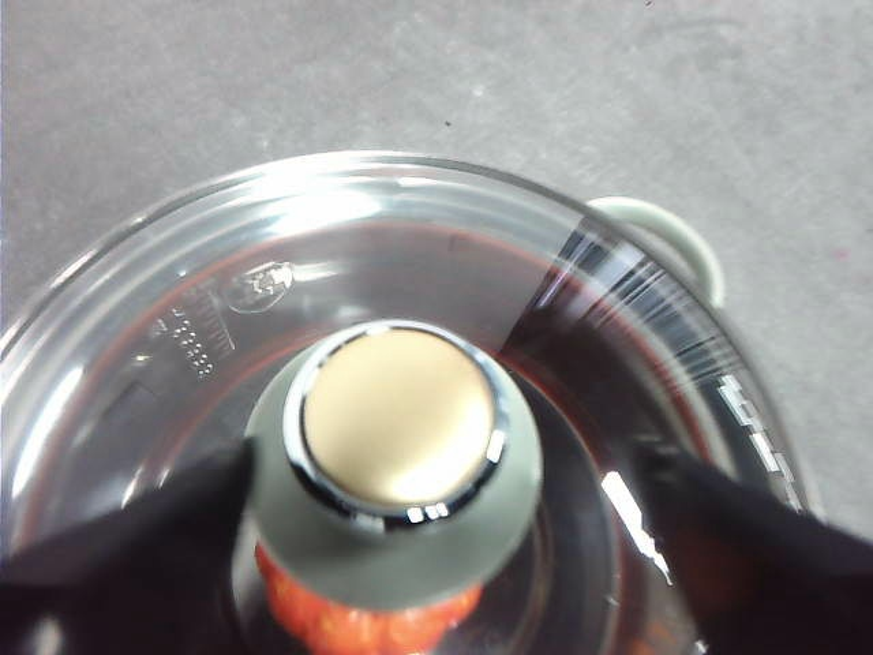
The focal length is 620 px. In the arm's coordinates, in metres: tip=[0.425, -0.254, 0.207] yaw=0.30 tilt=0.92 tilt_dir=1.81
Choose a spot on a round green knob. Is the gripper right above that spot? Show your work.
Round green knob: at (394, 463)
Where the gripper would land: (446, 453)
Error right in the image ≈ -0.010 m
Error up in the image ≈ -0.003 m
Image right, in the arm's axes = (cos(yaw), sin(yaw)) = (cos(0.30), sin(0.30)) = (0.955, 0.296)
Image up, in the arm's axes = (-sin(yaw), cos(yaw)) = (-0.296, 0.955)
Move = error right × image right + error up × image up = -0.010 × (0.955, 0.296) + (-0.003) × (-0.296, 0.955) = (-0.009, -0.006) m
Goal = tip + move = (0.425, -0.254) + (-0.009, -0.006) = (0.416, -0.260) m
Distance to move = √((-0.009)² + (-0.006)²) = 0.011 m
Lined up (within 0.02 m)? 0.011 < 0.02, so yes
